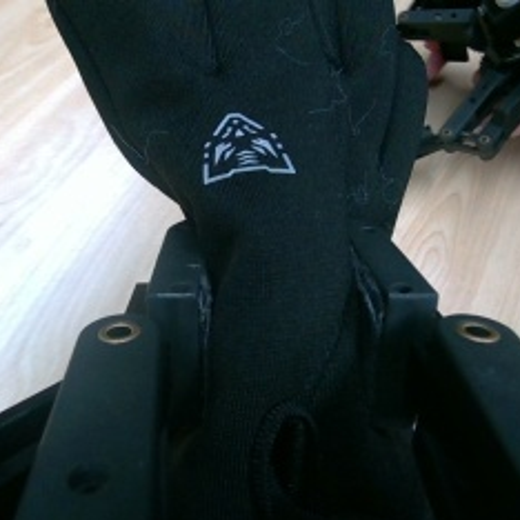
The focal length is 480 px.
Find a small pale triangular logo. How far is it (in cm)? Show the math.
Pixel: (247, 152)
Edge pixels: (205, 150), (278, 141)
Apparent span = √((278 − 205)² + (150 − 141)²) = 74 px
Real span ≈ 1.5 cm
Distance = focal length × real span ÷ apparent span = 480 × 1.5 ÷ 74 = 9.7 cm
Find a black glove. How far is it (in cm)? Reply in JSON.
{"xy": [258, 123], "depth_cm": 10.0}
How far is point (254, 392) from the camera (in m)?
0.084
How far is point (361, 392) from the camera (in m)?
0.089
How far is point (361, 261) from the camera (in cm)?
9.6
